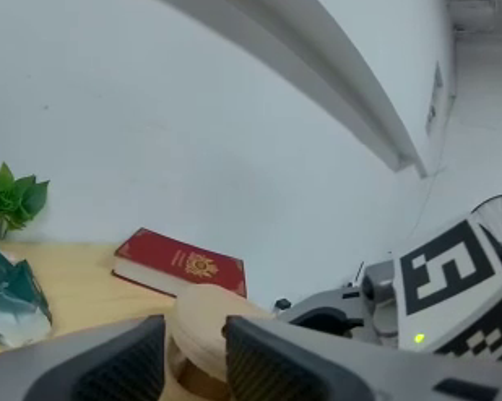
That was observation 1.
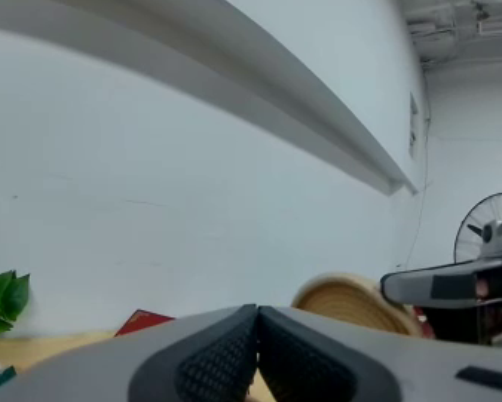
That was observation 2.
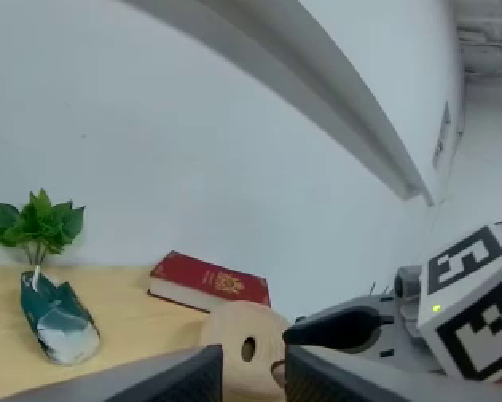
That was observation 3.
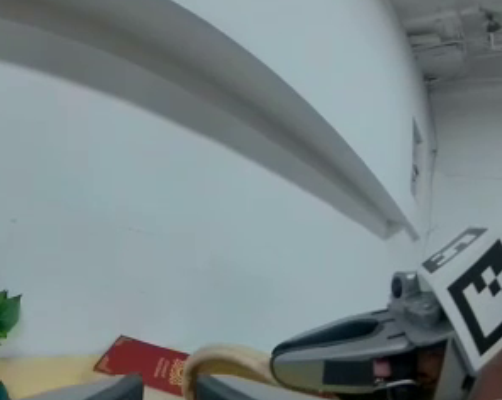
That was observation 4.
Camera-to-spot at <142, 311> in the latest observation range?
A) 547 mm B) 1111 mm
A) 547 mm
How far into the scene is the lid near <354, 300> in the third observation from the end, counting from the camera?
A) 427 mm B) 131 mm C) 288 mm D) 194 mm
D) 194 mm
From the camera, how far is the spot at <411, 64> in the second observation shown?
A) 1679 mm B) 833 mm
A) 1679 mm
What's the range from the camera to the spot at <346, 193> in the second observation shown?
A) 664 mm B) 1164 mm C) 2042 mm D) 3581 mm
B) 1164 mm
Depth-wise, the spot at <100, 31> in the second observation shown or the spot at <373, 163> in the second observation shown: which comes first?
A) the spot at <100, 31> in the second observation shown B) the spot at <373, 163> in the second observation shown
A) the spot at <100, 31> in the second observation shown
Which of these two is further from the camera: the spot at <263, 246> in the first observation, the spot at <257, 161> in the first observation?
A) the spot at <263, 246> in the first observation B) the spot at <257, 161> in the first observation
A) the spot at <263, 246> in the first observation
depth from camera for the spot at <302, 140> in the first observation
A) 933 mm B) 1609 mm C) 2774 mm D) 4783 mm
A) 933 mm
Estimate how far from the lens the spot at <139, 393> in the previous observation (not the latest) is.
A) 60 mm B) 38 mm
A) 60 mm
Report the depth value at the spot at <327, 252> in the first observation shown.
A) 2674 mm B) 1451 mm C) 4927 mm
B) 1451 mm
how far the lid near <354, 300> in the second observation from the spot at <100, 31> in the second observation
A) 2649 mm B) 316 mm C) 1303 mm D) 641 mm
D) 641 mm
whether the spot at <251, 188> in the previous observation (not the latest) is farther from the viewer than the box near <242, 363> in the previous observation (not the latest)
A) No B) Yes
B) Yes
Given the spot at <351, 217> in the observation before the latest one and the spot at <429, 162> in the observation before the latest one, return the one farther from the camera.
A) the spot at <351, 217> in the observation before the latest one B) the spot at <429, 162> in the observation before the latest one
B) the spot at <429, 162> in the observation before the latest one
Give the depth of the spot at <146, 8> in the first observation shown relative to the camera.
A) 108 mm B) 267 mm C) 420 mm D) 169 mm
C) 420 mm
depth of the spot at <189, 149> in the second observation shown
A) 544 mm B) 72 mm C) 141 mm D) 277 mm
A) 544 mm
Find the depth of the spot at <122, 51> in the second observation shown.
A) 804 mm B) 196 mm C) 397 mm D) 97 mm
C) 397 mm
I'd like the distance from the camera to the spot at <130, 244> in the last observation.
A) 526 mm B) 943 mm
A) 526 mm
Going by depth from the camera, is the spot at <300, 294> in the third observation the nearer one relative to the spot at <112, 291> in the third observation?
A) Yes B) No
B) No
